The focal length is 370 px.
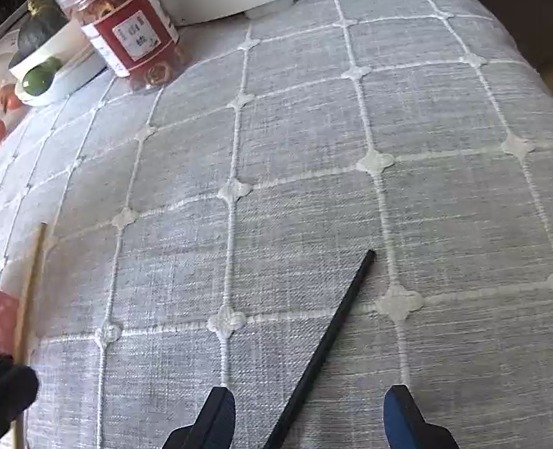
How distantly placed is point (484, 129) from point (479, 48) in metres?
0.077

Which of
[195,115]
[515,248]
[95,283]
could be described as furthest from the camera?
[195,115]

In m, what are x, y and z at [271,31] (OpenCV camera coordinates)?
(-0.007, -0.152, 0.260)

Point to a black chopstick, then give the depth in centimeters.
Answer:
[312,366], 12.7 centimeters

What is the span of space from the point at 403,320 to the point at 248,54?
0.216 meters

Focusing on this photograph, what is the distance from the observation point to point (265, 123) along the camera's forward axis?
20.5cm

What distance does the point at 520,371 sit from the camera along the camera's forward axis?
0.331 ft

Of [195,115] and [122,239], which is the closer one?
[122,239]

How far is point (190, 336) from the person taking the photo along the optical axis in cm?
15.3

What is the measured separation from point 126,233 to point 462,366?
182mm

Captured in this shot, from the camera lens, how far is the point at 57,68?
28.9 centimetres

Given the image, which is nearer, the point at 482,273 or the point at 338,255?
the point at 482,273

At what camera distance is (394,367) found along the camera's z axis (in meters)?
0.119

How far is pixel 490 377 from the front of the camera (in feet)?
0.342

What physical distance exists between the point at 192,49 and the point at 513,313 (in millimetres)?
297

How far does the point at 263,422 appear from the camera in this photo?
0.407 feet

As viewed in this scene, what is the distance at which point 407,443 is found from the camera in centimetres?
7.8

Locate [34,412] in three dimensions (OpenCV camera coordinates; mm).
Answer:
(-147, 100, 162)
